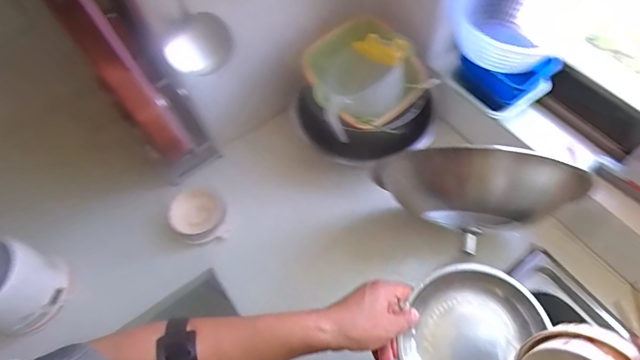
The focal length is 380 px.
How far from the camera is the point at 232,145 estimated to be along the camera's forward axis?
84.2cm

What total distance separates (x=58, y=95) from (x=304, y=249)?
0.715 meters

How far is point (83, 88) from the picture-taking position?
3.184 ft

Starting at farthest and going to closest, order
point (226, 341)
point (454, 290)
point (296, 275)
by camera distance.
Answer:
point (296, 275) > point (454, 290) > point (226, 341)

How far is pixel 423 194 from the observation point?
588 millimetres

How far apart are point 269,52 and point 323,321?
555 millimetres

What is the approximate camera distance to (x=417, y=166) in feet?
1.839

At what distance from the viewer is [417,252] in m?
0.730

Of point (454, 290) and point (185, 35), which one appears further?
point (185, 35)

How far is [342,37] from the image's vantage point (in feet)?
2.419

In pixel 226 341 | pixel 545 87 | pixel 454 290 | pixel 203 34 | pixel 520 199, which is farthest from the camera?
pixel 545 87

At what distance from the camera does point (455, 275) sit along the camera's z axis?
48.5 cm

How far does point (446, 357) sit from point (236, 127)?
0.593 meters

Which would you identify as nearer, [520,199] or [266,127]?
[520,199]

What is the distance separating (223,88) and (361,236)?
1.320ft

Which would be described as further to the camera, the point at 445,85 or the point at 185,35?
the point at 445,85

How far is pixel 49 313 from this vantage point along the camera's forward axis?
0.710 metres

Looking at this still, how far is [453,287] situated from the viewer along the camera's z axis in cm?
48.9

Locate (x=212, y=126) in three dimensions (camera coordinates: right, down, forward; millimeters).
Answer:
(-221, -109, 793)

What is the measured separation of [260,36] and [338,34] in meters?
0.150

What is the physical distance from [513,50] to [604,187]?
28.7 cm

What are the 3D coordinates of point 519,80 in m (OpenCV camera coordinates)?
(0.355, -0.177, 0.663)

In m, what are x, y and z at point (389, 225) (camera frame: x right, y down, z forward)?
(0.142, 0.092, 0.762)
